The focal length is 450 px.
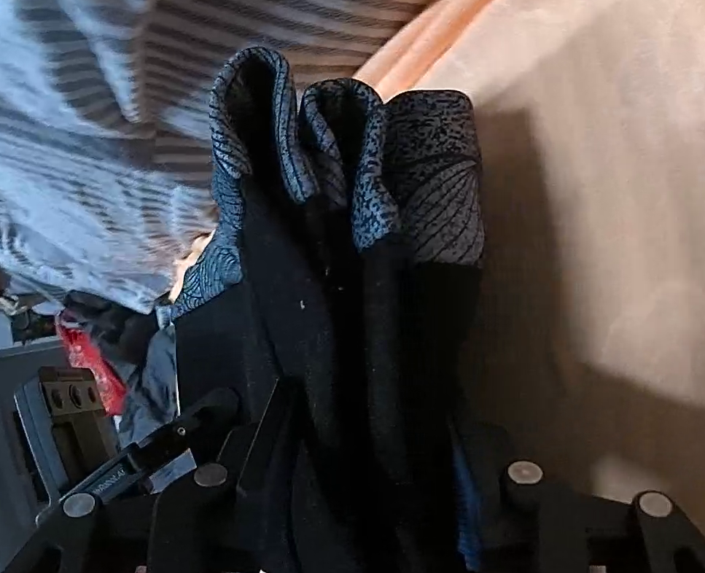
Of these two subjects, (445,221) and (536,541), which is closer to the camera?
(536,541)

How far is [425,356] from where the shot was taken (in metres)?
0.10

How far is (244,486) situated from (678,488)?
122mm

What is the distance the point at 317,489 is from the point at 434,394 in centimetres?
3.8

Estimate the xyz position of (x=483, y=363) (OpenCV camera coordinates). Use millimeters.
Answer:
(52, 31, 171)

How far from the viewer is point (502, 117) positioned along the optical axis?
151 millimetres

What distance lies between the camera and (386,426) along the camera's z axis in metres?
0.10

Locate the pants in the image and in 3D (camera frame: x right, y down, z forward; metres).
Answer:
(347,363), at (-0.001, 0.018, 0.103)

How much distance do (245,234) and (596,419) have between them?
0.12 metres

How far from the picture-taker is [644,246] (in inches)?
4.18

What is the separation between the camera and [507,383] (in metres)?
0.16

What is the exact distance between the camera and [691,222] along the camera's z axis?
0.305 feet

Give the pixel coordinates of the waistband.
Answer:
[347,157]

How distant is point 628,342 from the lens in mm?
114

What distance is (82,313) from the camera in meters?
0.91

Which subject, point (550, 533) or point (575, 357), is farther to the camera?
point (575, 357)

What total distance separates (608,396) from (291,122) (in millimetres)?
123

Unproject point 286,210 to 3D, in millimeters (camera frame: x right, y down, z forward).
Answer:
(-16, -18, 107)

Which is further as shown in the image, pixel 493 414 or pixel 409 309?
pixel 493 414
